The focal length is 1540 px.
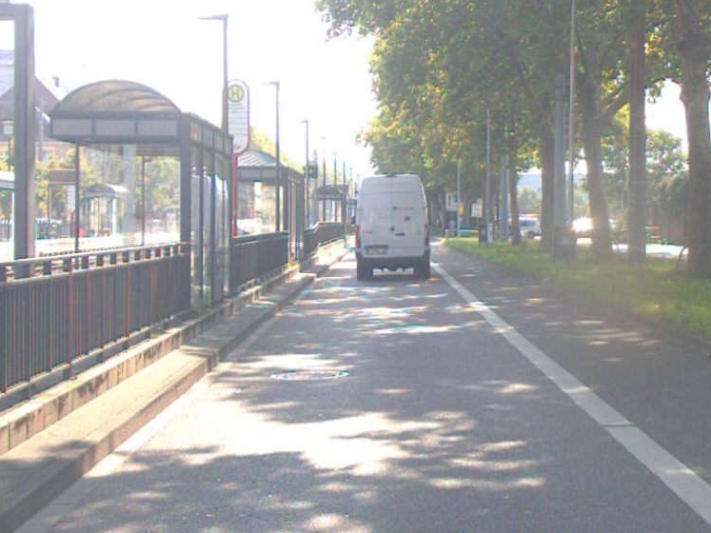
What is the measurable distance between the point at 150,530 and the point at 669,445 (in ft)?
12.8

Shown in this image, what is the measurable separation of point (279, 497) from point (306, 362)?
8.59 meters

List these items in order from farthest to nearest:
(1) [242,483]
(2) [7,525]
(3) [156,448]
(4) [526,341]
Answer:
(4) [526,341] > (3) [156,448] > (1) [242,483] > (2) [7,525]

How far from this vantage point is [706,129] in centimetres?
3370

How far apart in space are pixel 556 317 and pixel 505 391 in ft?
32.2

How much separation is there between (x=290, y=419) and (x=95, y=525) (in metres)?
4.60

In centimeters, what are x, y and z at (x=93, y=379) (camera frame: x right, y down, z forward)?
(-213, 87, 1269)

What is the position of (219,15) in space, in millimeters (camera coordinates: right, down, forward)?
(-2345, -4138, 26625)

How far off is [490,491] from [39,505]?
251cm

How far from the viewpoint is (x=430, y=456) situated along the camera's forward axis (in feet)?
33.2

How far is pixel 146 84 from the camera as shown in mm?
20356

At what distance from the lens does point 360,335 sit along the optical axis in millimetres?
20887

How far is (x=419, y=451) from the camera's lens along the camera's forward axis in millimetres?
10356

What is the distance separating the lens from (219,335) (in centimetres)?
1971

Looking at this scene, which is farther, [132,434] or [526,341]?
[526,341]

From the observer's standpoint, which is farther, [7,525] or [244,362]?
[244,362]

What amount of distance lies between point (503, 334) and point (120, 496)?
11.6 m

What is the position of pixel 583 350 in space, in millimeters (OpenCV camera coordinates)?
(2639, 926, 17674)

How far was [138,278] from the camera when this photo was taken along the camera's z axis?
52.2ft

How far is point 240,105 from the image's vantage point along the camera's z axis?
29.6 meters

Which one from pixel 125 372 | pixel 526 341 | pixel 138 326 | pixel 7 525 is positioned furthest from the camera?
pixel 526 341

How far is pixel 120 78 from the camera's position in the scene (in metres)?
20.2

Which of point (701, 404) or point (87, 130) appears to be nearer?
point (701, 404)
